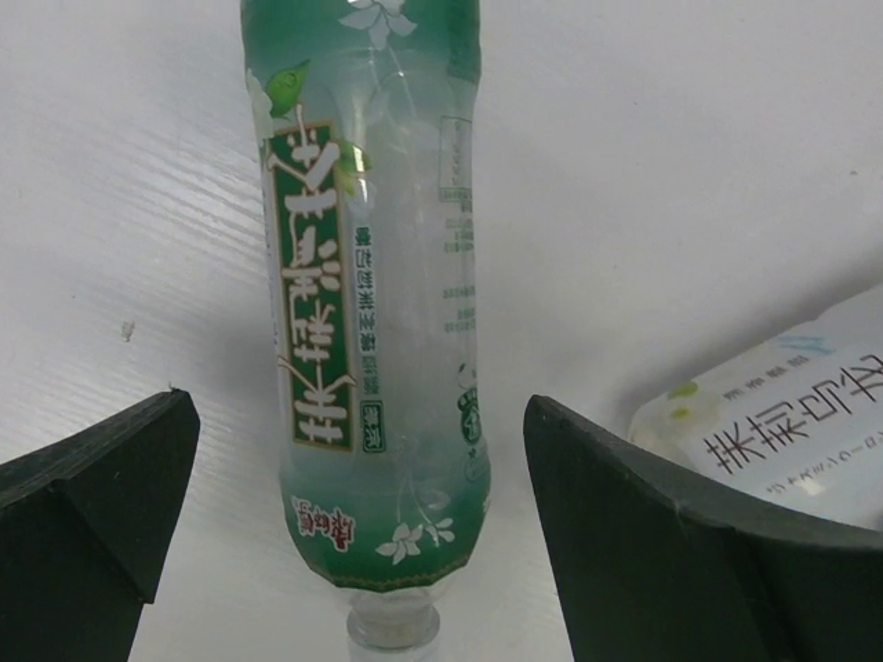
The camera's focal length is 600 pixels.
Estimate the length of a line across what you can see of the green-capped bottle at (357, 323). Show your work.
Actual span ≈ 5.5 cm
Edges: (276, 325), (475, 321)
Span in pixels = √((475 - 276)² + (325 - 321)²) = 199 px
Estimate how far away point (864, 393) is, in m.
0.177
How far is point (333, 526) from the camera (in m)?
0.162
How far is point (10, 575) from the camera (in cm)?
7.6
